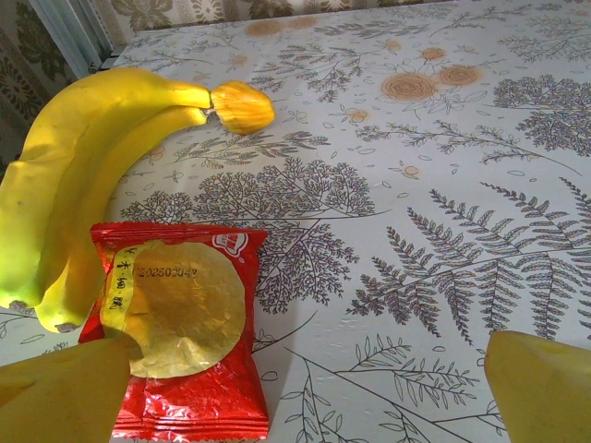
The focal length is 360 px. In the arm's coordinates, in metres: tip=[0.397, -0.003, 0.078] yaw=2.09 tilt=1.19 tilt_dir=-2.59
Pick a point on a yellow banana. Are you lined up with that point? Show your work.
Yellow banana: at (74, 185)
Going straight down, the gripper lands at: (321, 416)
Offset right in the image ≈ -0.113 m
Offset up in the image ≈ 0.093 m
Image right, in the arm's axes = (cos(yaw), sin(yaw)) = (cos(2.09), sin(2.09)) = (-0.496, 0.868)
Image up, in the arm's axes = (-sin(yaw), cos(yaw)) = (-0.868, -0.496)
Move = offset right × image right + offset up × image up = -0.113 × (-0.496, 0.868) + 0.093 × (-0.868, -0.496) = (-0.025, -0.144) m
Target = tip + move = (0.397, -0.003) + (-0.025, -0.144) = (0.372, -0.147) m
Length of the move = √((-0.025)² + (-0.144)²) = 0.146 m
Lined up (within 0.02 m)? 0.146 ≥ 0.02, so no
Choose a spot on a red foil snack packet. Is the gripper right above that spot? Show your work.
Red foil snack packet: at (185, 341)
Going straight down, the gripper lands at: (321, 416)
Offset right in the image ≈ -0.049 m
Offset up in the image ≈ 0.020 m
Image right, in the arm's axes = (cos(yaw), sin(yaw)) = (cos(2.09), sin(2.09)) = (-0.496, 0.868)
Image up, in the arm's axes = (-sin(yaw), cos(yaw)) = (-0.868, -0.496)
Move = offset right × image right + offset up × image up = -0.049 × (-0.496, 0.868) + 0.020 × (-0.868, -0.496) = (0.007, -0.052) m
Target = tip + move = (0.397, -0.003) + (0.007, -0.052) = (0.404, -0.055) m
Length of the move = √(0.007² + (-0.052)²) = 0.052 m
Lined up (within 0.02 m)? 0.052 ≥ 0.02, so no
